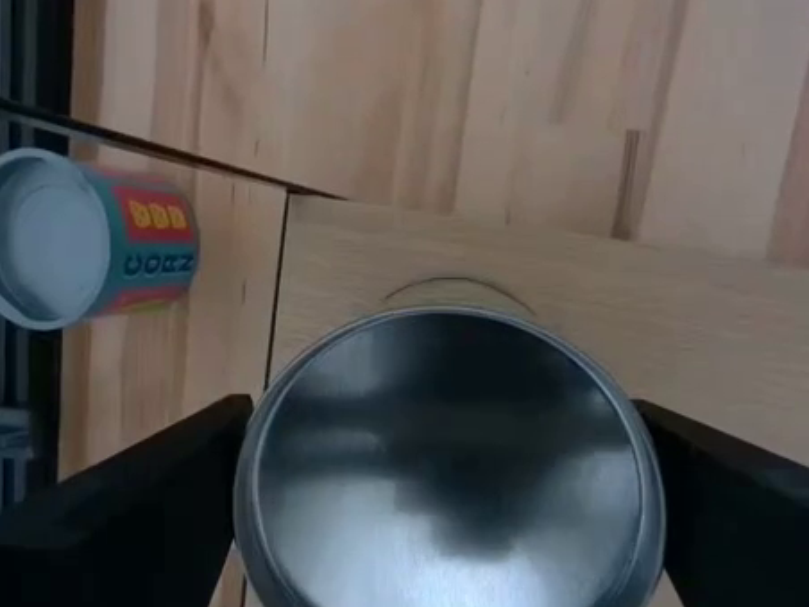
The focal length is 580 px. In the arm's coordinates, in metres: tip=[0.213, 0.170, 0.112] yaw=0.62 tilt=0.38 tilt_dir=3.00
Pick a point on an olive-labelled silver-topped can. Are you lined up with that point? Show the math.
Olive-labelled silver-topped can: at (451, 495)
Going straight down, the gripper lands at: (451, 429)
Error right in the image: about 0.005 m
Error up in the image: about -0.006 m
Image right, in the arm's axes = (cos(yaw), sin(yaw)) = (cos(0.62), sin(0.62)) = (0.814, 0.581)
Image up, in the arm's axes = (-sin(yaw), cos(yaw)) = (-0.581, 0.814)
Move = error right * image right + error up * image up = 0.005 * (0.814, 0.581) + (-0.006) * (-0.581, 0.814) = (0.008, -0.002) m
Target = tip + move = (0.213, 0.170) + (0.008, -0.002) = (0.221, 0.168) m
Distance to move = sqrt(0.008^2 + (-0.002)^2) = 0.008 m
Lined up (within 0.02 m)? 0.008 < 0.02, so yes
